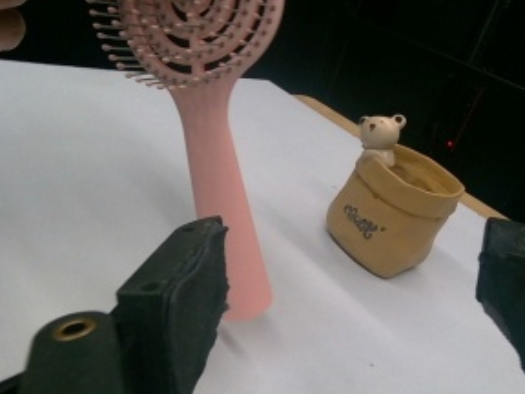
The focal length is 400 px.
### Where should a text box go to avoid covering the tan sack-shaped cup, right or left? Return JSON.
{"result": "left"}

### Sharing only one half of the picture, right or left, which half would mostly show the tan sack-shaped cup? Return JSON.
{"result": "right"}

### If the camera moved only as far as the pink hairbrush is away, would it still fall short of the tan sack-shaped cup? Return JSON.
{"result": "yes"}

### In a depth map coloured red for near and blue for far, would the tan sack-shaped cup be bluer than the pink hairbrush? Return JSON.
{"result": "yes"}

